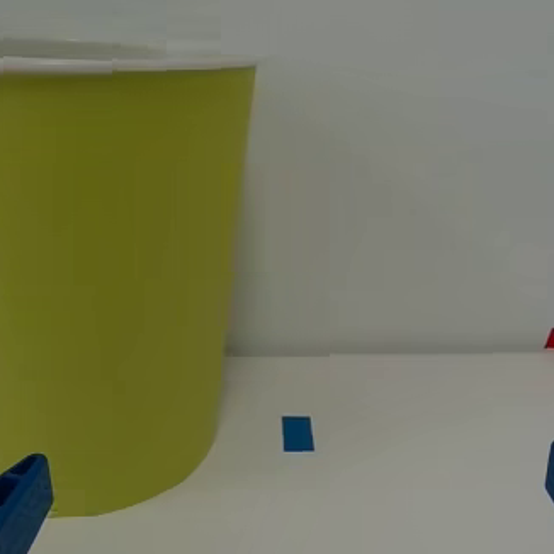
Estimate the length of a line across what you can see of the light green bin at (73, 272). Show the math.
True span ≈ 28.4 cm
Edges: (67, 515), (75, 43)
Span in pixels = √((75 - 67)² + (515 - 43)²) = 472 px
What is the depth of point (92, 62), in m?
0.249
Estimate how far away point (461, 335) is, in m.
0.534
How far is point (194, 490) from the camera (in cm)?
36.9
